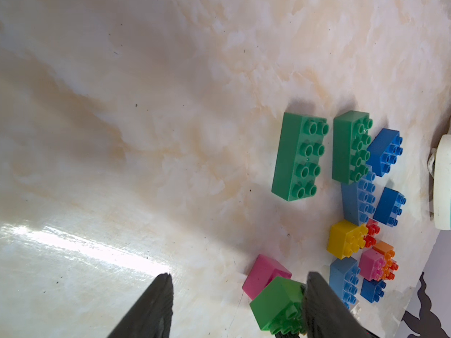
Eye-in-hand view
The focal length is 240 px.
Q: How far to go forward till I'm level with the yellow square brick located at (345, 242) (inches)? Answer in JSON.
A: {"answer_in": 5.3}
Q: How much up or down, in end-effector terms, separates the jaws' aim from the lego located at (352, 123) (inches)? Answer in JSON. Use signs: + is up.
A: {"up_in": 0.4}
Q: Along the approach direction, how far must the gripper still advance to reach the small pink brick located at (371, 263) (inches)? Answer in JSON.
A: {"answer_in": 7.1}
Q: how far do the fingers have to go forward to get to the lego located at (352, 123)
I need it in inches. Answer in JSON.
A: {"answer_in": 5.7}
Q: Give me the side offset to the yellow square brick located at (345, 242), measured from the fingertips. I need it in inches. Answer in JSON. Positive means right.
A: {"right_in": 4.8}
Q: Is the green brick located at (304, 130) sitting left or right of the fingertips? Answer in JSON.
A: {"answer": "right"}
